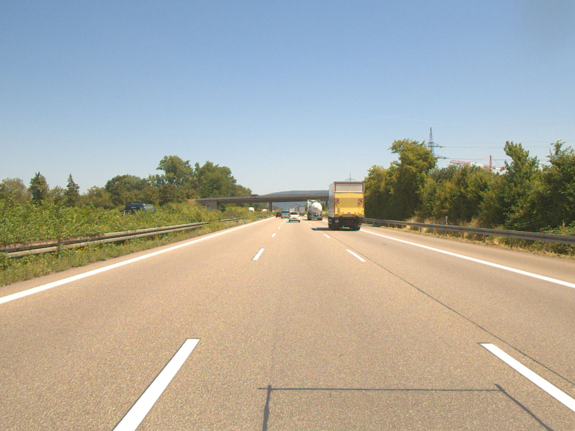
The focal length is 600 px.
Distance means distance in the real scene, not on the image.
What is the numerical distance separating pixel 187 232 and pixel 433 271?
75.3 ft

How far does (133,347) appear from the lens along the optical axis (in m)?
6.74

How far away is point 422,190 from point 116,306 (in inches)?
2203

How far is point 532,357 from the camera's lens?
20.9ft

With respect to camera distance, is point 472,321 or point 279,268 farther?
point 279,268

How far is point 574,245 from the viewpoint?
25.9 meters

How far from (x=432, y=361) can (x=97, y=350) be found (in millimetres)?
3578

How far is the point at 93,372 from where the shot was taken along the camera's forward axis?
5723 millimetres

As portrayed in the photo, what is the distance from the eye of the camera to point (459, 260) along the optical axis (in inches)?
766

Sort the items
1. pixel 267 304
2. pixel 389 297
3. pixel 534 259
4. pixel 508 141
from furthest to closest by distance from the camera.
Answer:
pixel 508 141 > pixel 534 259 > pixel 389 297 > pixel 267 304

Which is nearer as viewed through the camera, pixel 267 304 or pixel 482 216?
pixel 267 304

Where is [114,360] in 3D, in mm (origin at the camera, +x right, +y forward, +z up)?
(-1771, 6256, -1413)

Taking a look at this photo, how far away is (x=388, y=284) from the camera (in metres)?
12.8

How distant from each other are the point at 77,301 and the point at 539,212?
92.1 ft

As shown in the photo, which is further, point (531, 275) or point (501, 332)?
point (531, 275)

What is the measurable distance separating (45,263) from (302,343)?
9.43 metres

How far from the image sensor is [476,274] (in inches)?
589

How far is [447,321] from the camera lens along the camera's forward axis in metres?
8.48

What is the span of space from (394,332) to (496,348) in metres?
1.34

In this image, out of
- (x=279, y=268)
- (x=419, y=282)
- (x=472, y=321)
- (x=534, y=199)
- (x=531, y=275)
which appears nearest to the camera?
(x=472, y=321)

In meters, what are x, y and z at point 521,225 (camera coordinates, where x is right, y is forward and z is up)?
(12.80, 32.69, -0.51)

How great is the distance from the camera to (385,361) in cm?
622

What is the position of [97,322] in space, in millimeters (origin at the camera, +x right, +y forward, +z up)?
(-2571, 8281, -1377)
